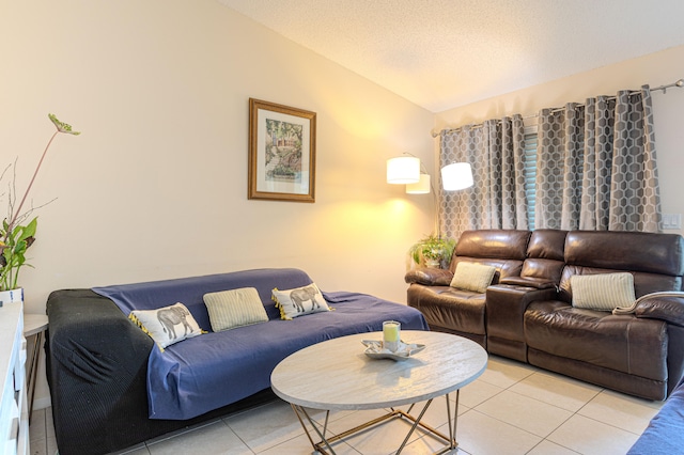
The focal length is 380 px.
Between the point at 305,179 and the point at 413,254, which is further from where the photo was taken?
the point at 413,254

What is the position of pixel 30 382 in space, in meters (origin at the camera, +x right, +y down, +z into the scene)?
(-1.92, 0.96, 2.32)

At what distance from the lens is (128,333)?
6.12 ft

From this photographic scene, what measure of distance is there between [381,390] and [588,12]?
119 inches

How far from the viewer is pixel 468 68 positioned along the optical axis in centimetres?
373

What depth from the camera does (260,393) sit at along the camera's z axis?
225cm

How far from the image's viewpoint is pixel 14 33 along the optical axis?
7.57ft

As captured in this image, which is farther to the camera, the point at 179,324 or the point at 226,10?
the point at 226,10

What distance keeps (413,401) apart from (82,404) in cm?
151

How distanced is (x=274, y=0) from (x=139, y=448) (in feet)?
10.3

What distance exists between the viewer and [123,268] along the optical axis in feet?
8.84

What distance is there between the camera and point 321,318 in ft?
9.17

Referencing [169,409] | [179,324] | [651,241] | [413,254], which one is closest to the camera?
[169,409]

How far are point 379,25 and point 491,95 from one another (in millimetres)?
1748

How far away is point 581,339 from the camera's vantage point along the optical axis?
258cm

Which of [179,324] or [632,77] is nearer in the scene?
[179,324]

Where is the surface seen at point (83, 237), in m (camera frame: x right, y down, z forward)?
(-1.74, 0.07, 2.54)

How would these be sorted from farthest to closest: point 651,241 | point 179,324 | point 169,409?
point 651,241 → point 179,324 → point 169,409

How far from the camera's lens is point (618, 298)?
9.21 feet

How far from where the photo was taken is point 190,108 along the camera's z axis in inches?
117

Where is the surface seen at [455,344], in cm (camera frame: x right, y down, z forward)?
(63, 65, 208)

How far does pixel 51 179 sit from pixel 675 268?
441 centimetres

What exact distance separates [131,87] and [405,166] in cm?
241
